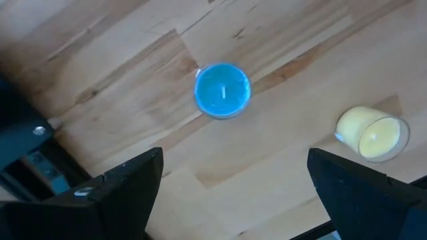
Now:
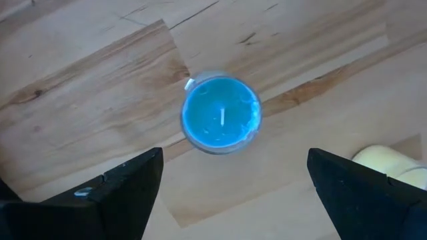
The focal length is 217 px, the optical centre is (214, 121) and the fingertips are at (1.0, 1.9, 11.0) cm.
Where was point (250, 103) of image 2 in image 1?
[243, 81]
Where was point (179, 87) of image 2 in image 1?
[192, 76]
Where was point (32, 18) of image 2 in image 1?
[88, 40]
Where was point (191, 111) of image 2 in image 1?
[201, 91]
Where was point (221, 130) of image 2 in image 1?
[224, 102]
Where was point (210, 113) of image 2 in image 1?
[215, 91]
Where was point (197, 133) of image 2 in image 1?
[207, 107]
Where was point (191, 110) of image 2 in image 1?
[200, 90]
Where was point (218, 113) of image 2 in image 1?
[220, 91]
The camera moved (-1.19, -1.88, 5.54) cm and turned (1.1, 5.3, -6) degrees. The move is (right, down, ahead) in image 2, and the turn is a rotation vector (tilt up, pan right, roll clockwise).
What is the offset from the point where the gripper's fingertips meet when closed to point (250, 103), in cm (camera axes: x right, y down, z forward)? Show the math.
Same point in image 1: (243, 81)
Lens distortion: small
Without the rotation = (243, 81) rotated by (-1.1, -5.3, 6) degrees = (226, 88)
Parallax in x = 226 − 250 = -24 px
Pixels from centre = 226 − 214 = 12 px
Depth = (focal length × move right − pixels from centre × move ahead) / parallax = (217 × (-1.19) − 12 × 5.54) / (-24) = (-258.23 − 66.48) / (-24) = -324.71 / (-24) = 13.5 cm
Right of the camera = (x − centre x) × depth / focal length = (250 − 214) × 13.5 / 217 = 2.2 cm
Down from the camera = (y − centre y) × depth / focal length = (103 − 121) × 13.5 / 217 = -1.1 cm
From the fingertips = (right, down, depth) − fingertips = (2.2, -1.1, 13.5) − (1.0, 1.9, 11.0) = (1.2, -3.0, 2.5) cm
Between the fingers? no
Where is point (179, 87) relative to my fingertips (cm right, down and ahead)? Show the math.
Same point in image 1: (192, 76)
Lens distortion: small
Without the rotation = (192, 76) rotated by (-1.1, -5.3, 6) degrees = (176, 77)
Parallax in y = 77 − 87 = -10 px
Pixels from centre = 77 − 121 = -44 px
Depth = (focal length × move down − pixels from centre × move ahead) / parallax = (217 × (-1.88) − (-44) × 5.54) / (-10) = (-407.96 − (-243.76)) / (-10) = -164.2 / (-10) = 16.4 cm
Right of the camera = (x − centre x) × depth / focal length = (179 − 214) × 16.4 / 217 = -2.6 cm
Down from the camera = (y − centre y) × depth / focal length = (87 − 121) × 16.4 / 217 = -2.6 cm
From the fingertips = (right, down, depth) − fingertips = (-2.6, -2.6, 16.4) − (1.0, 1.9, 11.0) = (-3.6, -4.5, 5.4) cm
Between the fingers? no
